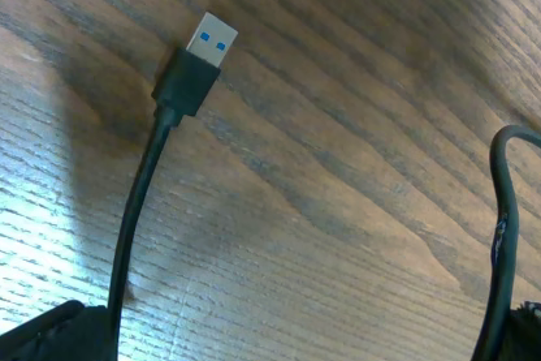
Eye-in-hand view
Seen from the wrist camera, the USB plug located at x=190, y=74 is offset from the fingertips by 3.4 centimetres left.
In the gripper's forward direction, the gap from the tips to the USB plug located at x=190, y=74 measures 5.7 centimetres.
For the jaws to point directly at the USB plug located at x=190, y=74, the camera frame direction is up.
